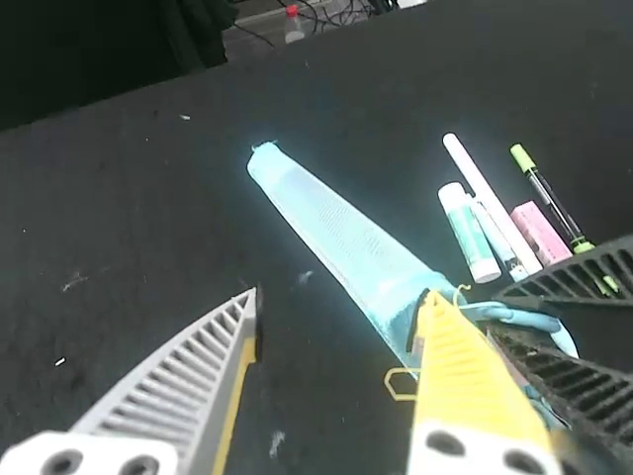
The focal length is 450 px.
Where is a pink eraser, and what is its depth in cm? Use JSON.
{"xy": [539, 233], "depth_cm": 30.6}
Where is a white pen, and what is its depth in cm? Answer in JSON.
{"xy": [480, 189], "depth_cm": 33.0}
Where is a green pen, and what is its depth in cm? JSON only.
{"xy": [544, 193], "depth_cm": 32.6}
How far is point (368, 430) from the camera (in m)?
0.278
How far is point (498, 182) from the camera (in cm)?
34.1
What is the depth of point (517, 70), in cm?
39.2
